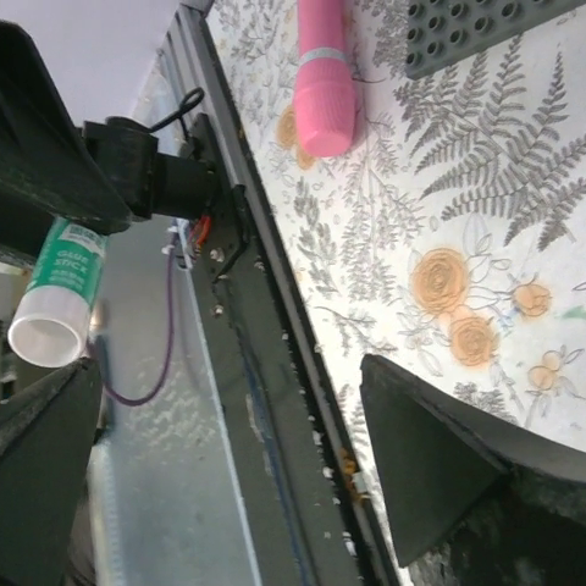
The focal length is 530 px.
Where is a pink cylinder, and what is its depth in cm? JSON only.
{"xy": [324, 97], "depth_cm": 36.3}
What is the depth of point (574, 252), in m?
0.248
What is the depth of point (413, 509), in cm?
10.5
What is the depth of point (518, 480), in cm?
6.6
